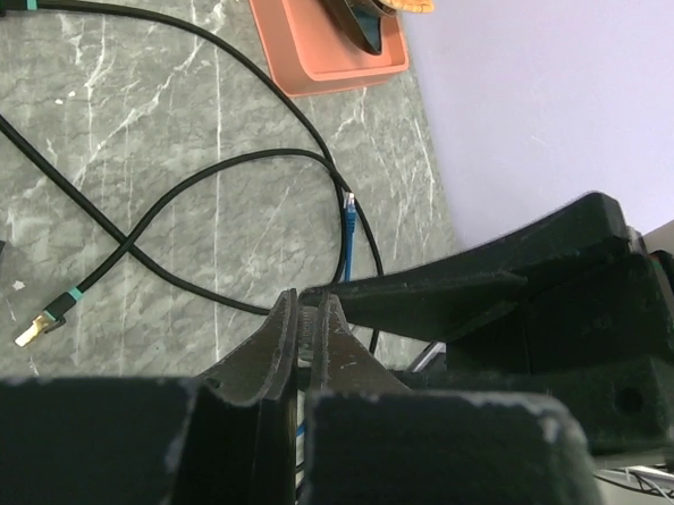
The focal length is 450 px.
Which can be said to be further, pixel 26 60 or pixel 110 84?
pixel 110 84

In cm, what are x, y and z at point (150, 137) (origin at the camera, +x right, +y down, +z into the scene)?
(-14.1, -8.7, 33.1)

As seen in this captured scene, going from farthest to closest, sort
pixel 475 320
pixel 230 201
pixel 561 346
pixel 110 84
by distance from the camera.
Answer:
pixel 230 201 > pixel 110 84 > pixel 475 320 > pixel 561 346

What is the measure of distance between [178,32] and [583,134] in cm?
54.4

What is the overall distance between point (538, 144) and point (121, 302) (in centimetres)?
60.3

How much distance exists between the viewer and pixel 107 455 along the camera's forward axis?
1.19 inches

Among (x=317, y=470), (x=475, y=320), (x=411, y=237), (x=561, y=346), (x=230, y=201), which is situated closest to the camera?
(x=317, y=470)

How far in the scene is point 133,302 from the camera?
1.017ft

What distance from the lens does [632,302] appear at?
5.43 inches

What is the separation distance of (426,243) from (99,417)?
24.96 inches

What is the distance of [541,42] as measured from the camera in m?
0.61

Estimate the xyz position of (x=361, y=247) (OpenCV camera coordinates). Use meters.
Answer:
(0.029, -0.005, 0.523)

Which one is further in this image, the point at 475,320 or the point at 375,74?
the point at 375,74

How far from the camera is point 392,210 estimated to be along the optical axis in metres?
0.58

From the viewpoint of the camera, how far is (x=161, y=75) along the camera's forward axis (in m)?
0.34

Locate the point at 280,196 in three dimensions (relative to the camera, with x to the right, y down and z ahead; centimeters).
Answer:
(-5.5, -5.4, 43.1)

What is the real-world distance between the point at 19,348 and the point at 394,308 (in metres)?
0.22

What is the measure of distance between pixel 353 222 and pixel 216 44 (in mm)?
218

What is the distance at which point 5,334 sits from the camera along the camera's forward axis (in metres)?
0.25

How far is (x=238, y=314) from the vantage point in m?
0.38

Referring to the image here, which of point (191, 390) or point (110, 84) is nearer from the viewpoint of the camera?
point (191, 390)

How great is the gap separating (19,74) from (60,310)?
14.8cm

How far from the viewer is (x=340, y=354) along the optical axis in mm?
92
